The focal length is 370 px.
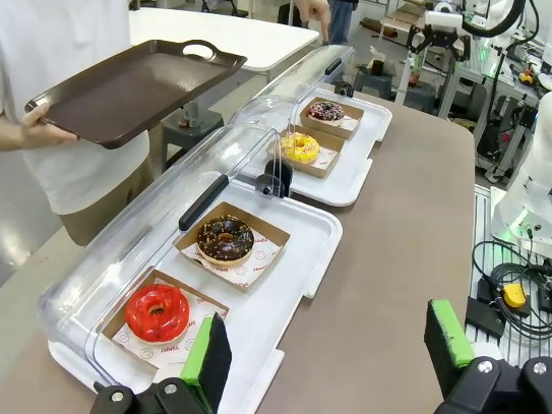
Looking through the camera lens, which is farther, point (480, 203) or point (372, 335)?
point (480, 203)

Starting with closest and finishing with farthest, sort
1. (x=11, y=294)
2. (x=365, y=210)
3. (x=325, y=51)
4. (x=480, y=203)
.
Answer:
(x=365, y=210), (x=325, y=51), (x=480, y=203), (x=11, y=294)

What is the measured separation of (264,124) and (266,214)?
6.65 inches

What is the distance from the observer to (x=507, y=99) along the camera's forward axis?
2358 millimetres

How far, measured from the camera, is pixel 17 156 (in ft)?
6.878

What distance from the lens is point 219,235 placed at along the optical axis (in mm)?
586

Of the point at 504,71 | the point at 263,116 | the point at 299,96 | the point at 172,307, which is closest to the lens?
the point at 172,307

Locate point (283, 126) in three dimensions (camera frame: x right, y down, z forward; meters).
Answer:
(0.011, -0.129, 0.581)

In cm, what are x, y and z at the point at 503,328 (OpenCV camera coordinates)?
(49.1, 26.4, 66.3)

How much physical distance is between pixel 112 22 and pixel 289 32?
1.090 m

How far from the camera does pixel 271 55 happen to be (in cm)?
128.9

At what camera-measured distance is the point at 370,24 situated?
14.024 ft

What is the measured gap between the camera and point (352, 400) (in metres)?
0.441

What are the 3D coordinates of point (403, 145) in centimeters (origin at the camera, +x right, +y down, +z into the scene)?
(32.1, -15.5, 88.7)

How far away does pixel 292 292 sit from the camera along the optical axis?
1.807 feet

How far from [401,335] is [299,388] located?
17.8cm

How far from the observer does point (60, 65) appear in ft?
1.742

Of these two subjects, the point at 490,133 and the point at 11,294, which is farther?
the point at 490,133

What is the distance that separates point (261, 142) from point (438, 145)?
593 millimetres

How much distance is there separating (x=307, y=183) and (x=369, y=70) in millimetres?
1979

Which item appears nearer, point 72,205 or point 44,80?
point 44,80

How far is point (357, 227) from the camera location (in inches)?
26.46

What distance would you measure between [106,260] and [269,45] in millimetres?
1233
